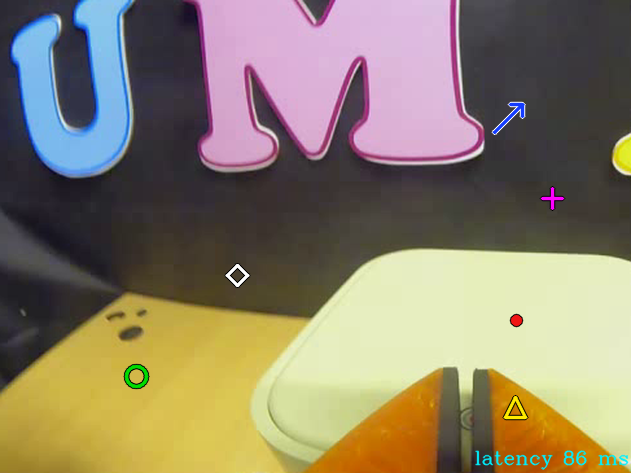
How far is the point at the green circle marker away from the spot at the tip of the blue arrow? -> 71.4 cm.
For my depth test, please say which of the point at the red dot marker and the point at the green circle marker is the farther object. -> The point at the green circle marker.
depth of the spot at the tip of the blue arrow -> 36.2 cm.
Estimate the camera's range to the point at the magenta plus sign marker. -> 40.9 cm.
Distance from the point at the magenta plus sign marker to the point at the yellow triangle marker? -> 38.0 cm.
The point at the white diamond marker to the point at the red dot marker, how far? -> 53.1 cm.
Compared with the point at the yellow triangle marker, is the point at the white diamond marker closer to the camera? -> No.
